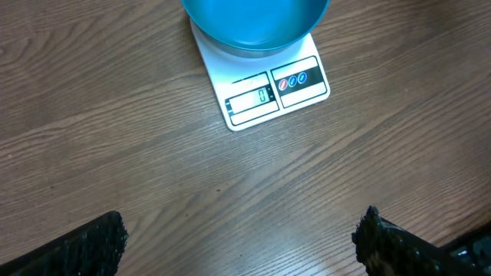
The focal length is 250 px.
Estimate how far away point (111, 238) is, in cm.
8.8
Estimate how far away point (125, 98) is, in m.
0.34
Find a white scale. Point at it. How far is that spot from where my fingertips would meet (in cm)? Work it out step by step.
Where the fingertips would meet: at (243, 226), depth ~ 9.5 cm
White scale: at (268, 87), depth ~ 33.7 cm
Forward = object depth - fingertip depth = 33.7 - 9.5 = 24.2 cm
Right of the fingertips ~ 3.1 cm
Down from the fingertips ~ -10.3 cm
Total distance = sqrt(forward**2 + right**2 + down**2) = sqrt(24.2**2 + 3.1**2 + (-10.3)**2) = 26.5 cm
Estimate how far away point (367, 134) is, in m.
0.36
